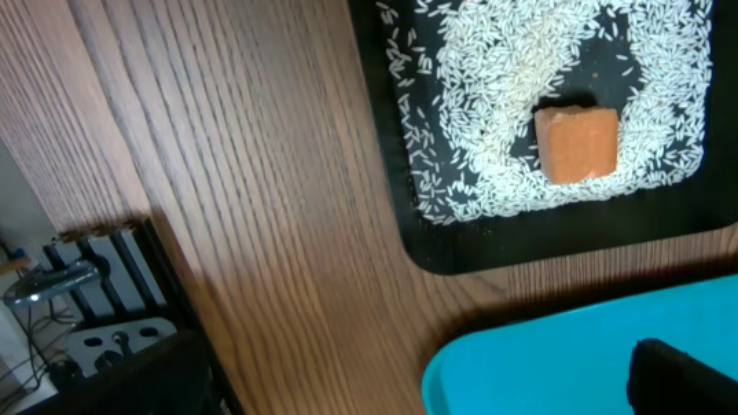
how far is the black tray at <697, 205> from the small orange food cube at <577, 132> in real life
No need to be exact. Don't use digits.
Four inches.
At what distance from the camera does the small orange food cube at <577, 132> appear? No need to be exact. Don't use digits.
Nine inches.
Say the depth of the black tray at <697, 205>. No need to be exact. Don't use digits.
Ten inches.
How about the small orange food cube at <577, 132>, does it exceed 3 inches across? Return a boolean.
False
